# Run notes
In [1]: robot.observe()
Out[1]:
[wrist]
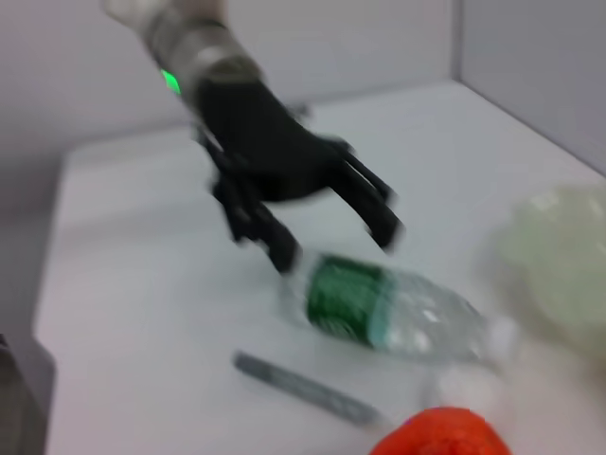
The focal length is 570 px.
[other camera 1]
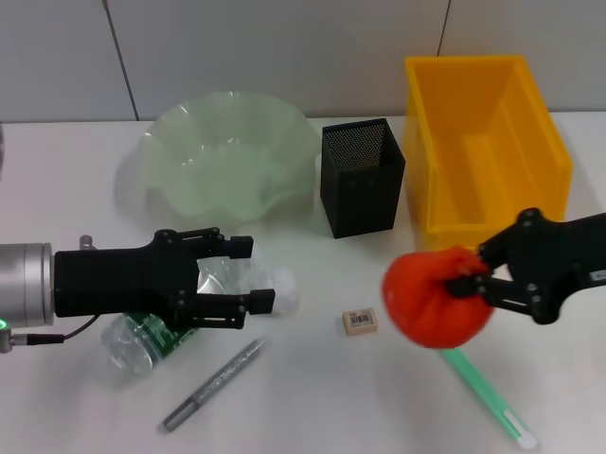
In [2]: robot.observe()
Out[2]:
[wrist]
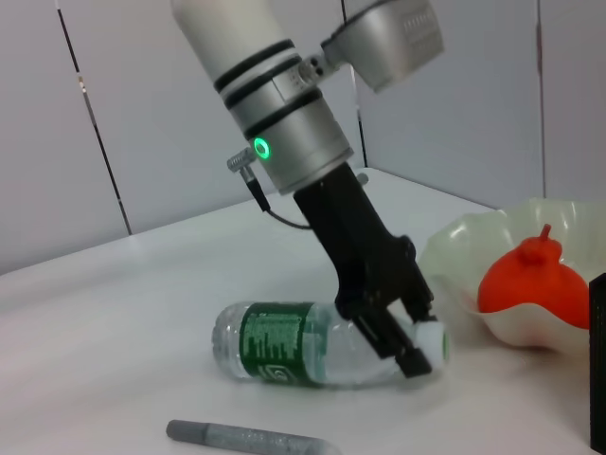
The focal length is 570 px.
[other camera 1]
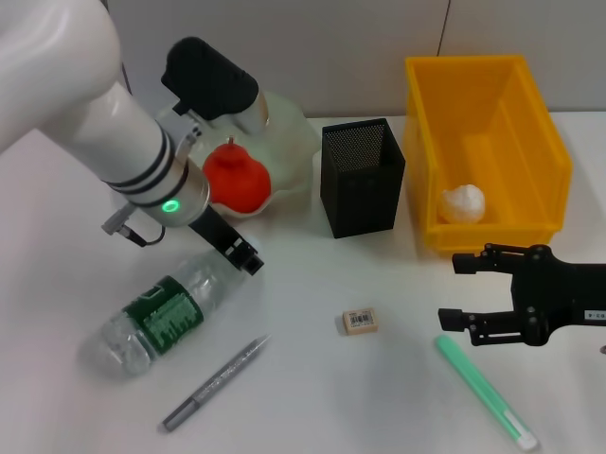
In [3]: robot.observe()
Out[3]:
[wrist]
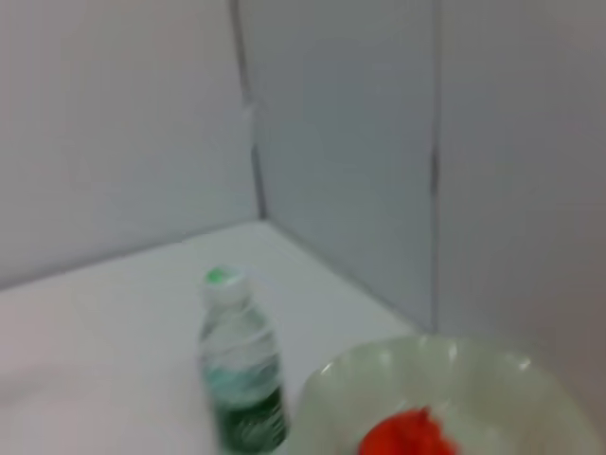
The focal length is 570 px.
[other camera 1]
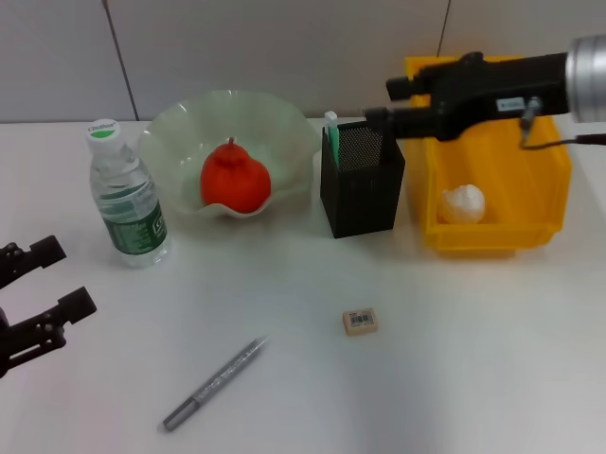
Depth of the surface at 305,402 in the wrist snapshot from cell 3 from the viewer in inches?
18.0 inches
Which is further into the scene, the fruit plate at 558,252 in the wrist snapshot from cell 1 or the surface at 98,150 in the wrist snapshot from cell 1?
the surface at 98,150 in the wrist snapshot from cell 1
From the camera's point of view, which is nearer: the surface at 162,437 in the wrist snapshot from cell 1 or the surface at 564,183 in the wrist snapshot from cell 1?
the surface at 162,437 in the wrist snapshot from cell 1
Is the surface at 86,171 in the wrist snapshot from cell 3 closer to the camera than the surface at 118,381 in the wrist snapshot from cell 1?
no
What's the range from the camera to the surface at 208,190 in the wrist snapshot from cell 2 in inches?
35.2 inches
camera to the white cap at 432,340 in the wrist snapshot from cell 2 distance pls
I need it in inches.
15.5 inches
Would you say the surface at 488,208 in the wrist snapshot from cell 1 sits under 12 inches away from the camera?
no
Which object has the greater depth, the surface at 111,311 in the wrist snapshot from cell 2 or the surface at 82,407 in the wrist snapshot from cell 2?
the surface at 111,311 in the wrist snapshot from cell 2
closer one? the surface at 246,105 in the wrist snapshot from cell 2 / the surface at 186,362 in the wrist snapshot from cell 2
the surface at 246,105 in the wrist snapshot from cell 2
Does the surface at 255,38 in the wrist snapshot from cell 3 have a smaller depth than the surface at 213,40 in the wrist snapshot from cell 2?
no
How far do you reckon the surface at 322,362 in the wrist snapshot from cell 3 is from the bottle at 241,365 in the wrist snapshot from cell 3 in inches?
7.3 inches
